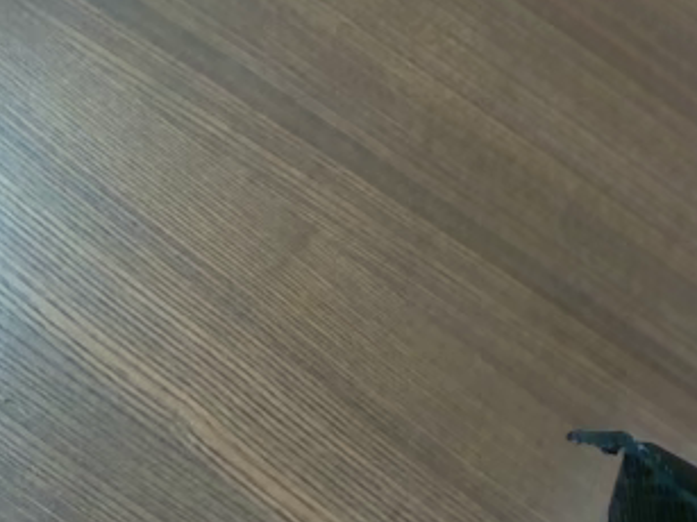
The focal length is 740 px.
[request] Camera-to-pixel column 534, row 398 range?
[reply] Roughly 31.7 centimeters
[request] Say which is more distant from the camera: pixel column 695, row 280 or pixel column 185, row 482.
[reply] Pixel column 695, row 280
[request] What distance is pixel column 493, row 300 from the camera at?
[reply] Roughly 32.4 centimeters
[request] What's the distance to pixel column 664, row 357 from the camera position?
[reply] Roughly 34.6 centimeters
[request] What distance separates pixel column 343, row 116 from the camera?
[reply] Roughly 32.5 centimeters
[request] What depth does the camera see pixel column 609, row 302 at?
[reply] Roughly 34.5 centimeters
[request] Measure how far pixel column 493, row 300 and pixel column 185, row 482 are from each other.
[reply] Roughly 14.9 centimeters
